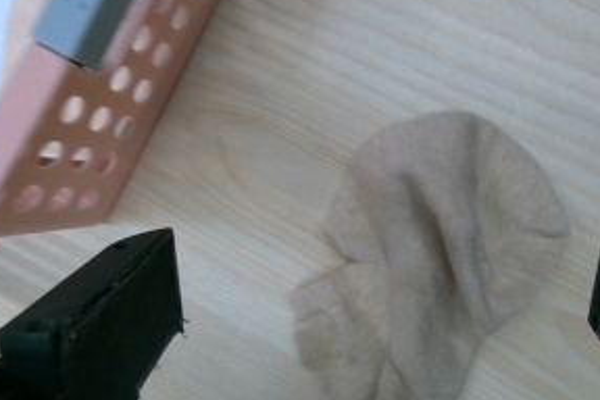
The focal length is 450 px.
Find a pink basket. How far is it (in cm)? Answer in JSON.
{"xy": [59, 126], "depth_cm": 13.0}
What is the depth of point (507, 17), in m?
0.180
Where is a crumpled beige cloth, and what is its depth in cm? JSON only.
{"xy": [434, 271], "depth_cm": 18.1}
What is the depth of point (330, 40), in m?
0.184
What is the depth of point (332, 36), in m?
0.184
